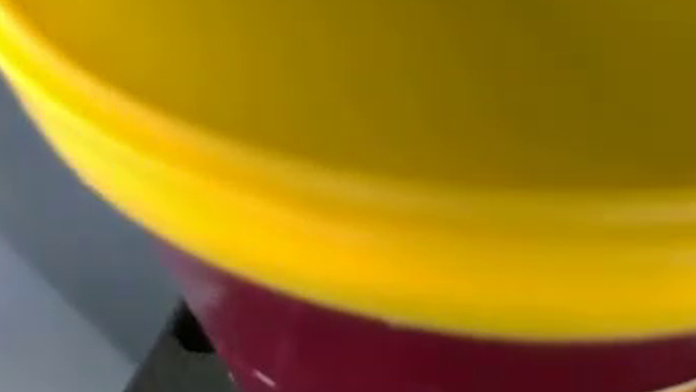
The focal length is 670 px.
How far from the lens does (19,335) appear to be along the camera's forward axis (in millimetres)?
262

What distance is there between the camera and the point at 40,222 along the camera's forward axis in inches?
11.36

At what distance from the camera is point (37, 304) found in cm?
26.8

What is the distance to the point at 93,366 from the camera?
0.253 meters

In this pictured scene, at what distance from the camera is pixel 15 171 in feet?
1.000

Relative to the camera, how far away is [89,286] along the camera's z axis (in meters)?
0.271

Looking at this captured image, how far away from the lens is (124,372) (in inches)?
9.86
